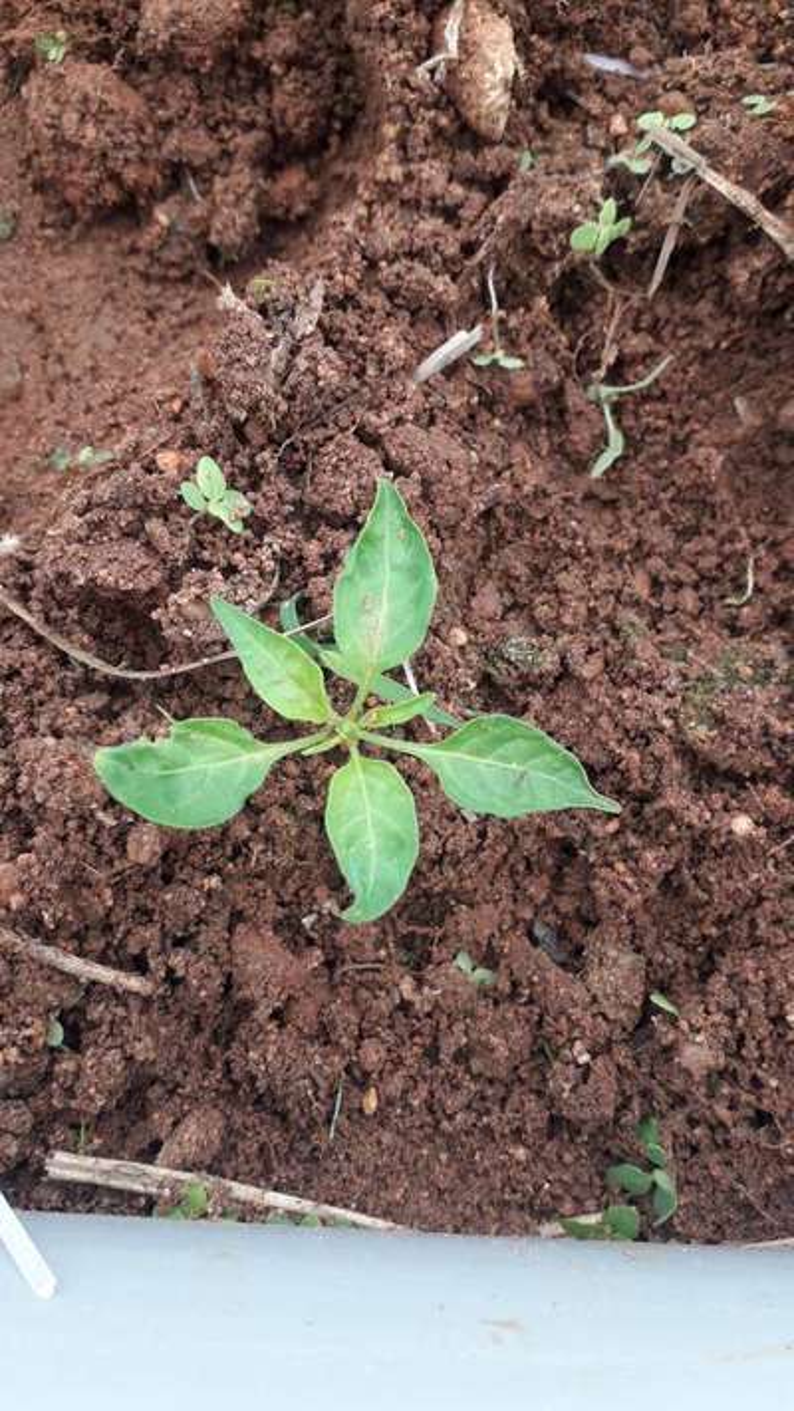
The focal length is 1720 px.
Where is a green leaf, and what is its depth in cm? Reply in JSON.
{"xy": [509, 770], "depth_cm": 38.8}
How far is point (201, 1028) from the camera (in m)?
0.446
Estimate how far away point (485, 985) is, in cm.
45.4
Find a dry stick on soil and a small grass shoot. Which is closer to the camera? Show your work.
Dry stick on soil: pixel (181, 1179), depth ≈ 44.0 cm
Small grass shoot: pixel (610, 419), depth ≈ 49.3 cm
Comparison: 44.0 < 49.3
Answer: dry stick on soil
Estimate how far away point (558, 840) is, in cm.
46.0
